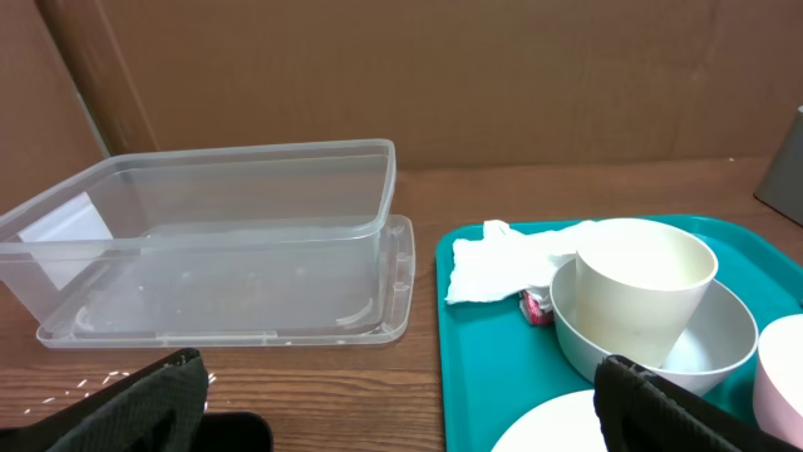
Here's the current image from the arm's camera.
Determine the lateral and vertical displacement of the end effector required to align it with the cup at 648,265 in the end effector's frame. Right 16.0cm, then down 6.6cm.
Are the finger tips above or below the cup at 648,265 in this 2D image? Below.
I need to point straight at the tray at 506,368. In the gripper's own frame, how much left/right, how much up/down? Right 7.3cm, then down 14.6cm.
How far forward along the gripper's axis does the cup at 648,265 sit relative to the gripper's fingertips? Around 15.6cm.
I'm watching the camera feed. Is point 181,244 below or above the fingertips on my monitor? Above.
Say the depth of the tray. Around 29.0cm.
